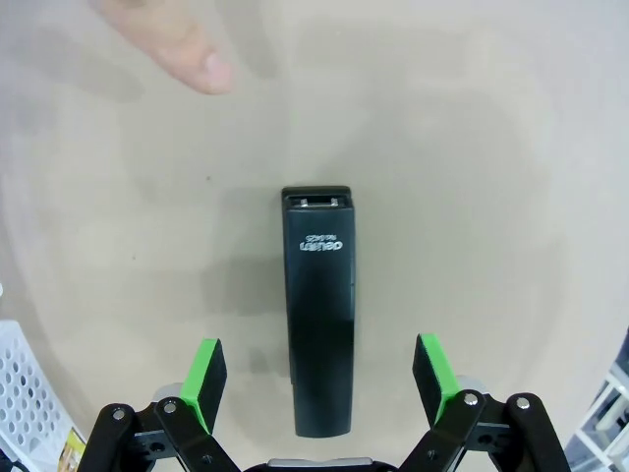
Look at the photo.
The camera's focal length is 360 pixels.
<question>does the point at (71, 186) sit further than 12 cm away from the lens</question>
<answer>Yes</answer>
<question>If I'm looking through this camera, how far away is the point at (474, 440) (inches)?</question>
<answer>Close to 3.4 in.</answer>
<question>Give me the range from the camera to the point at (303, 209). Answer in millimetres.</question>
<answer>Roughly 137 mm from the viewpoint.</answer>
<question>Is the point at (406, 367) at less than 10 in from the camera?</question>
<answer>Yes</answer>
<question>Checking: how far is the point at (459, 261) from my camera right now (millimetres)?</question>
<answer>I'd estimate 188 mm.</answer>
